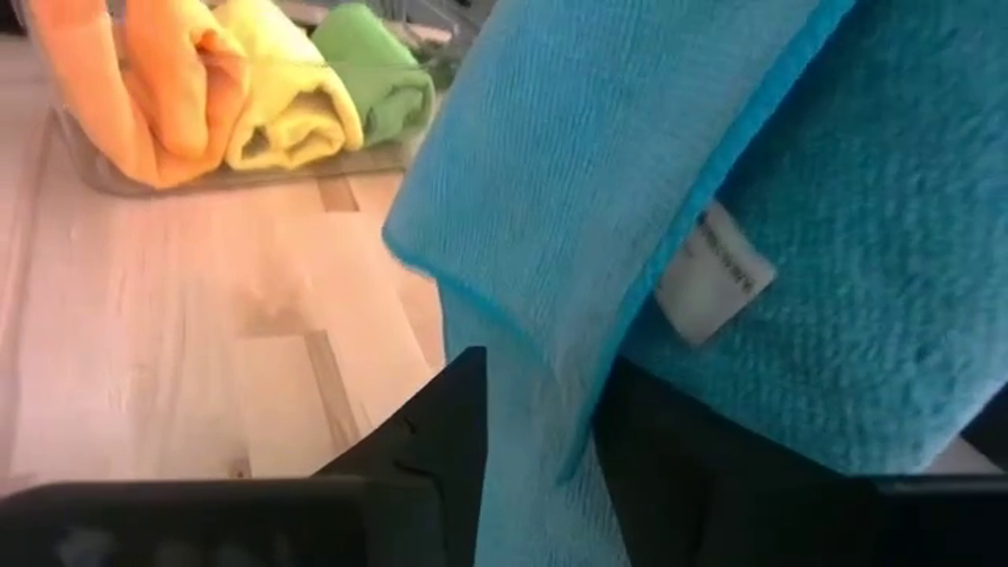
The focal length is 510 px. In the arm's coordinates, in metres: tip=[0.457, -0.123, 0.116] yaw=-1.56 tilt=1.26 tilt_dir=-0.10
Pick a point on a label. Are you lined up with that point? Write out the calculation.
Label: pixel (712, 271)
Where the gripper would land if lowered vertically: (551, 367)
Gap right in the image ~ 0.017 m
Gap up in the image ~ -0.002 m
Image right, in the arm's axes = (cos(yaw), sin(yaw)) = (cos(-1.56), sin(-1.56)) = (0.011, -1.000)
Image up, in the arm's axes = (-sin(yaw), cos(yaw)) = (1.000, 0.011)
Move = gap right * image right + gap up * image up = 0.017 * (0.011, -1.000) + (-0.002) * (1.000, 0.011) = (-0.002, -0.017) m
New position = tip + move = (0.457, -0.123) + (-0.002, -0.017) = (0.455, -0.140) m
Distance to move = sqrt((-0.002)**2 + (-0.017)**2) = 0.017 m
Lined up (within 0.02 m)? 0.017 < 0.02, so yes
